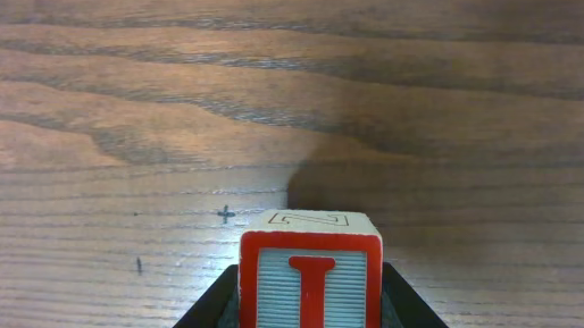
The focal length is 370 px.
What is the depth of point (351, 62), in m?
0.113
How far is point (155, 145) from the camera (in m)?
0.126
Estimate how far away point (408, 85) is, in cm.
11.0
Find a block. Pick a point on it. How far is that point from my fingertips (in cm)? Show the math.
Where the fingertips would meet: pixel (302, 293), depth ≈ 9.5 cm
Block: pixel (310, 258), depth ≈ 7.5 cm
Ahead = object depth - fingertip depth = 7.5 - 9.5 = -2.0 cm
Right of the fingertips ≈ 0.2 cm
Down from the fingertips ≈ -1.5 cm
Total distance = √(ahead² + right² + down²) = √((-2.0)² + 0.2² + (-1.5)²) = 2.5 cm
